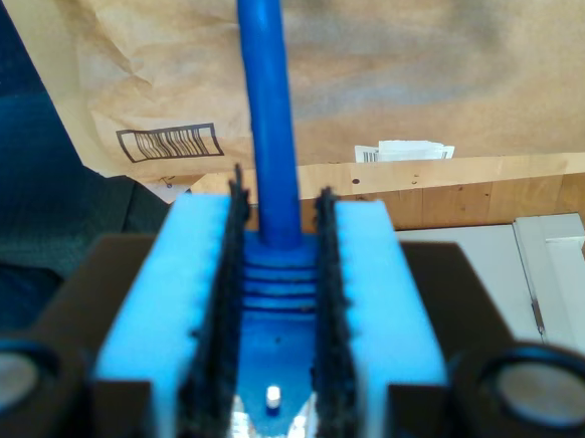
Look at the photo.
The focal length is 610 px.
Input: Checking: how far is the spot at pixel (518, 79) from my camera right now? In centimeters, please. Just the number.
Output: 42.1
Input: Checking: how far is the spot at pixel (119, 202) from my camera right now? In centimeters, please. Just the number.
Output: 88.9
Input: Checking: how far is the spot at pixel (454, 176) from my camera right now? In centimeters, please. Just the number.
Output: 62.4
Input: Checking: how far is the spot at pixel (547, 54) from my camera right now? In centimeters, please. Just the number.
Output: 40.8
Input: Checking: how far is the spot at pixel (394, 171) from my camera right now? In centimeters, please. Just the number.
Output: 61.9
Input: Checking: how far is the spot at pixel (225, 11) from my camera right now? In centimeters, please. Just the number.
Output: 37.5
